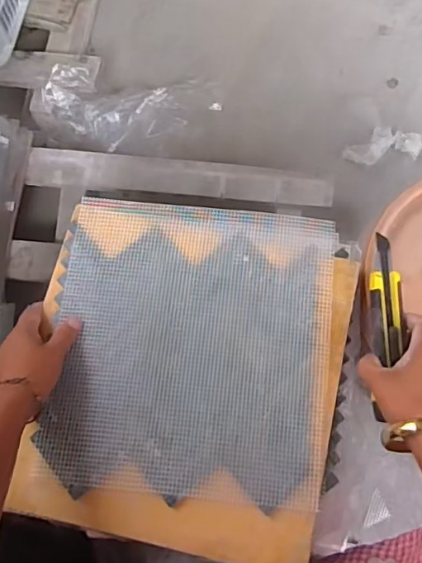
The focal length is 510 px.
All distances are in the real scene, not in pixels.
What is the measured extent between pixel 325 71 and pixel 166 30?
0.359 m

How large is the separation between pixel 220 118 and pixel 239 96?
58 mm

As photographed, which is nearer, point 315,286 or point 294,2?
point 315,286

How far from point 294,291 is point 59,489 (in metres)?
0.311

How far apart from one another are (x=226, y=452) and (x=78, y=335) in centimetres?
19.9

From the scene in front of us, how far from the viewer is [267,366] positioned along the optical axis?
531 millimetres

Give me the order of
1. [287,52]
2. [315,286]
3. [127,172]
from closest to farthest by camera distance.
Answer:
[315,286], [127,172], [287,52]

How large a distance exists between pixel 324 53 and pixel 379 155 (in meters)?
0.279

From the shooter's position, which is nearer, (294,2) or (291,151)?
(291,151)

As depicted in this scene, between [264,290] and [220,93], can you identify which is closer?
[264,290]

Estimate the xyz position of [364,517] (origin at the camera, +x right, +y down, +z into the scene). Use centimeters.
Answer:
(24.8, 38.0, 81.0)

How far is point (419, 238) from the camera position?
0.583 metres

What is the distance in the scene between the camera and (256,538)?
0.484m

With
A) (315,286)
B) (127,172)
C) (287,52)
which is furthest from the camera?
(287,52)

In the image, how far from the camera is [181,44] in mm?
1125

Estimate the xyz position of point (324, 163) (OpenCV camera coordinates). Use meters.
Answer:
(0.224, -0.231, 0.991)

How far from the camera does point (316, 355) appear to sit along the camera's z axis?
52.9 centimetres

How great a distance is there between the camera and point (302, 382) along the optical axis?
1.711 feet

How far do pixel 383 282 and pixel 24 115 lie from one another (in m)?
0.785

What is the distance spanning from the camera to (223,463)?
1.670ft

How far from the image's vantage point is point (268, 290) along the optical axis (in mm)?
555

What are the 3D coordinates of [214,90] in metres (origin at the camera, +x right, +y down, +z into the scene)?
(0.008, -0.384, 1.035)

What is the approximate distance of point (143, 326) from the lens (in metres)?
0.562
